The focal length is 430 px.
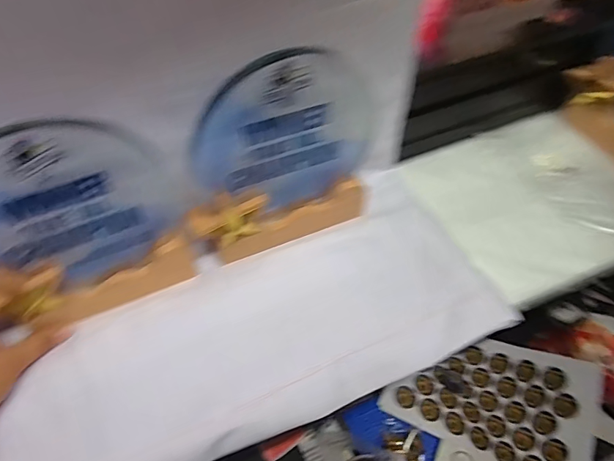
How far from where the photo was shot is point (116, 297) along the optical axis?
412 mm

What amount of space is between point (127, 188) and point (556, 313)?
82.5cm

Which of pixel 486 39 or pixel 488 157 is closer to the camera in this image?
pixel 488 157

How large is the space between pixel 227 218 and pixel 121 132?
122mm

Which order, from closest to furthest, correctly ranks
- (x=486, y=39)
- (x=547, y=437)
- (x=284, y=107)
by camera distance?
(x=284, y=107) < (x=547, y=437) < (x=486, y=39)

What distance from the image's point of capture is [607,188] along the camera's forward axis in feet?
1.75

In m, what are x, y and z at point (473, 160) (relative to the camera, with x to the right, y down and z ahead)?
(0.202, -0.084, 0.566)

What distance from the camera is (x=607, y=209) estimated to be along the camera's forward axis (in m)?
0.52

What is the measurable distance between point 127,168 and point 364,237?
0.844ft

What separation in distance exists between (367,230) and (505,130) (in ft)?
0.81

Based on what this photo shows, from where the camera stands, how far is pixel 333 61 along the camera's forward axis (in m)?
0.38

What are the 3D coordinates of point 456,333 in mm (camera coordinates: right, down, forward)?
(136, 97, 409)

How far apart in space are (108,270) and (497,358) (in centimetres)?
67.6

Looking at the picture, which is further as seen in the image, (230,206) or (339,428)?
(339,428)

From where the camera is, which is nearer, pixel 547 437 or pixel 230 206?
pixel 230 206

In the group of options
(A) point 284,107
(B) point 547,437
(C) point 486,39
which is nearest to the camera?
(A) point 284,107

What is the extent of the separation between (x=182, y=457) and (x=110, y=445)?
0.06 metres

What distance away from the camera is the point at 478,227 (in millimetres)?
497

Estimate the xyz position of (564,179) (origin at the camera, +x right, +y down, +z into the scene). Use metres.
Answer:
(0.300, -0.058, 0.548)

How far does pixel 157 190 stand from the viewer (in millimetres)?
378

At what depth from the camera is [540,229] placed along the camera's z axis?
503 millimetres

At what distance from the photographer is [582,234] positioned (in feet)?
1.62

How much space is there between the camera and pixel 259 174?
415 mm
